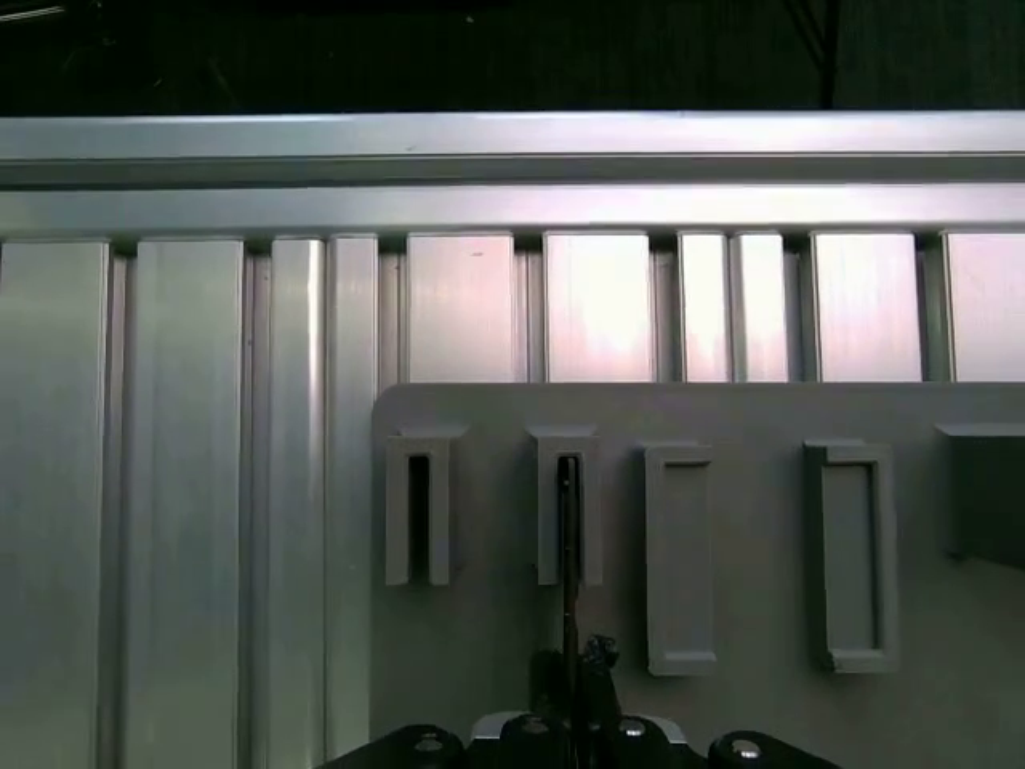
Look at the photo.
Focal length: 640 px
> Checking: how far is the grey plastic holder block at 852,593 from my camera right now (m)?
The grey plastic holder block at 852,593 sits about 0.165 meters away.
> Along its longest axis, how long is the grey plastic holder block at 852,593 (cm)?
5.9 centimeters, roughly.
